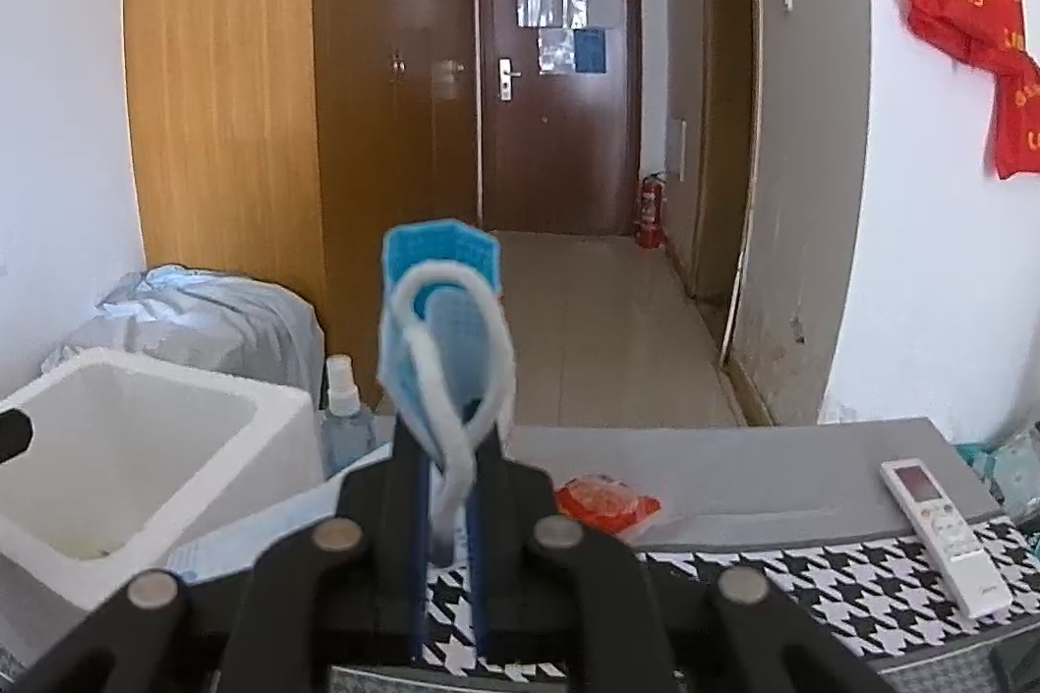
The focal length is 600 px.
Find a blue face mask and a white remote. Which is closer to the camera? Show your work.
Blue face mask: pixel (467, 374), depth ≈ 9.7 cm
White remote: pixel (925, 511), depth ≈ 33.3 cm
Comparison: 9.7 < 33.3
Answer: blue face mask
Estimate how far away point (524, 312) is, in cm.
270.7
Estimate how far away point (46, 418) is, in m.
0.301
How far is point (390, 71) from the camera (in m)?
1.952
